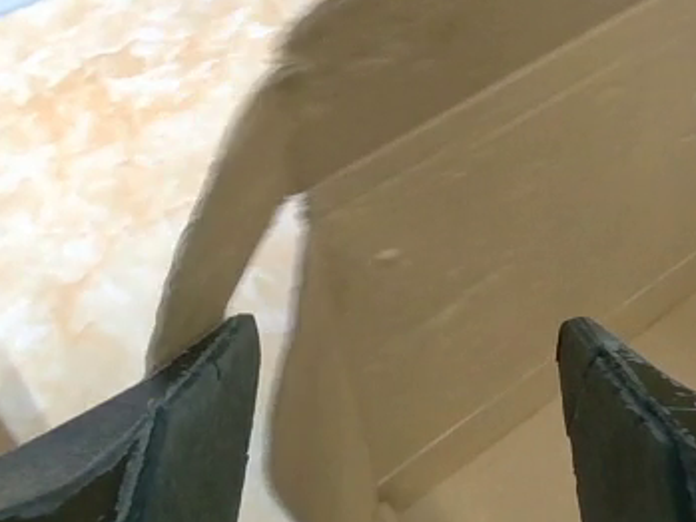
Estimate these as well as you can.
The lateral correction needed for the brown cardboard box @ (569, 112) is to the right.
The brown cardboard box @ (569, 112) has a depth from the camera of 20.1cm.
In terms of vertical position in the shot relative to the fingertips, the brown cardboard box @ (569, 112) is further up.
